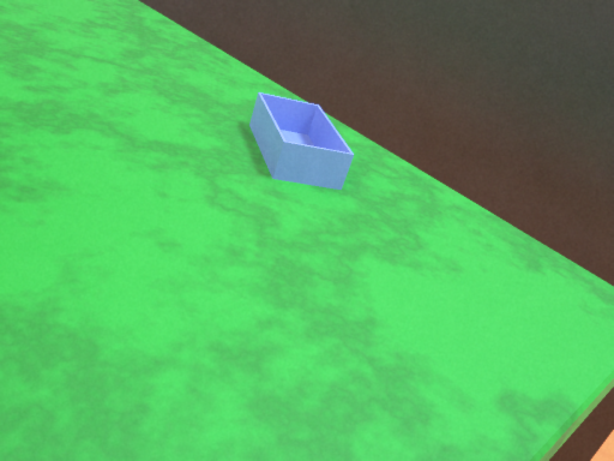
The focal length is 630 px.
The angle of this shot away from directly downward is 63 degrees.
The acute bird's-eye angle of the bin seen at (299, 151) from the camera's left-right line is 75 degrees.
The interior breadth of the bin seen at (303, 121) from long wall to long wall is 3.8 cm.
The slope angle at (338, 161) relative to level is 90 degrees.
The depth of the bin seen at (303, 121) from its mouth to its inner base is 2.1 cm.
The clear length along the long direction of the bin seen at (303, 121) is 7.0 cm.
